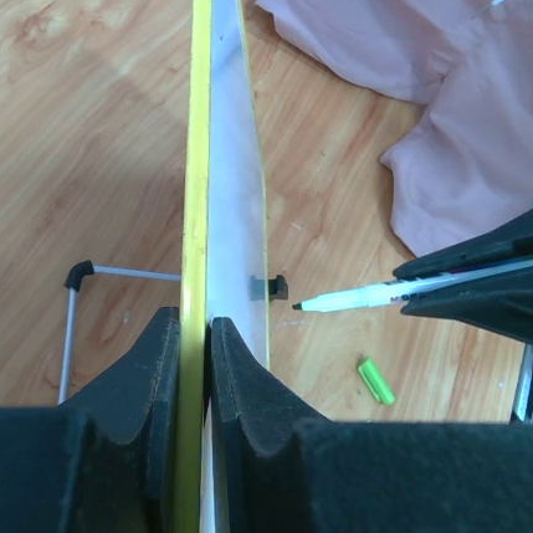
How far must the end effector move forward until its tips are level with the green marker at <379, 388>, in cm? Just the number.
12.2
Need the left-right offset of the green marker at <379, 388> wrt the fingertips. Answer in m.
0.150 to the right
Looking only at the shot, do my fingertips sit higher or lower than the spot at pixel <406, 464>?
higher
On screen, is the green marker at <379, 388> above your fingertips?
no
